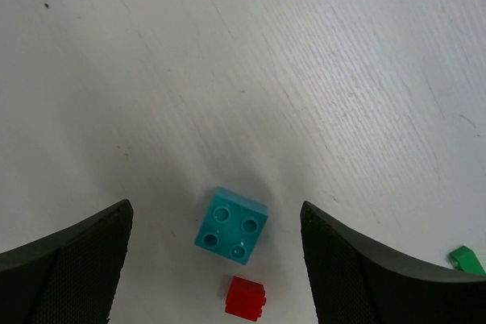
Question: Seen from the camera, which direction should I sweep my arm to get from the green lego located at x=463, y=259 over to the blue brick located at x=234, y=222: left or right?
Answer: left

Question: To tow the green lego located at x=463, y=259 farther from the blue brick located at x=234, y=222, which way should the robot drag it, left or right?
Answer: right

